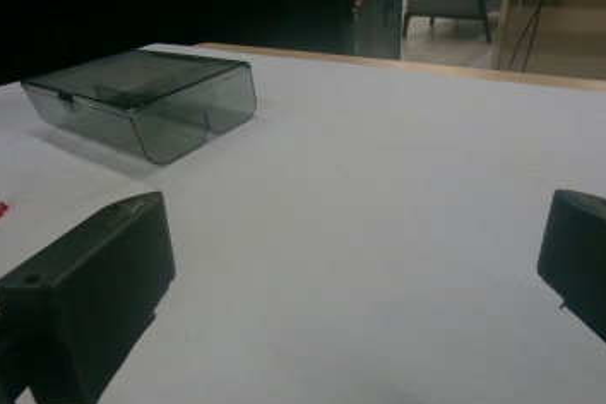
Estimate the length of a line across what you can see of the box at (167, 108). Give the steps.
Physical size ≈ 20.2 cm
Edge pixels: (27, 93), (250, 117)
Size in the image = √((250 - 27)² + (117 - 93)²) = 224 px
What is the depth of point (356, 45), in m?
1.754
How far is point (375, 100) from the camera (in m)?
0.367
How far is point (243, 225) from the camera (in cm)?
22.0
